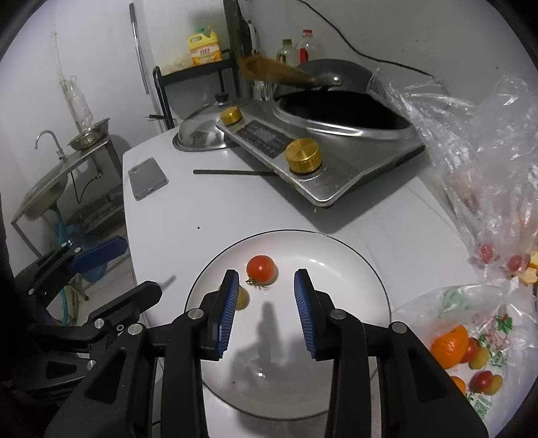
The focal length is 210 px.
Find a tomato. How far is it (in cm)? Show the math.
Pixel: (262, 273)
Edge pixels: (246, 270), (277, 270)
Size in the image = 277 − 246 = 31 px
True size ≈ 2.9 cm
Depth = focal length × true size ÷ size in the image = 210 × 2.9 ÷ 31 = 19.6 cm
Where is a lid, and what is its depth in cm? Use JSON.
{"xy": [198, 132], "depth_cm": 49.5}
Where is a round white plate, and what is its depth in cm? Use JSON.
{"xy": [266, 374], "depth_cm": 13.8}
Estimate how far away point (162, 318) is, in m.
0.186
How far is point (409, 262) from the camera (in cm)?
20.0
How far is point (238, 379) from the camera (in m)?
0.133
